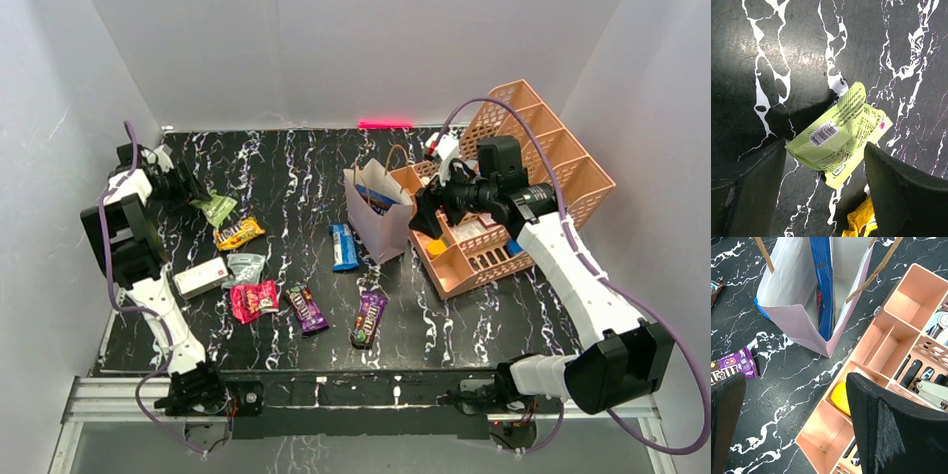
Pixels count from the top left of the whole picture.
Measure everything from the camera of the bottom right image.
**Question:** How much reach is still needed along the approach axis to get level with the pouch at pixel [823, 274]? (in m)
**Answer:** 0.113 m.

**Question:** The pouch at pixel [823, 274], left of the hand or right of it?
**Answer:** Right.

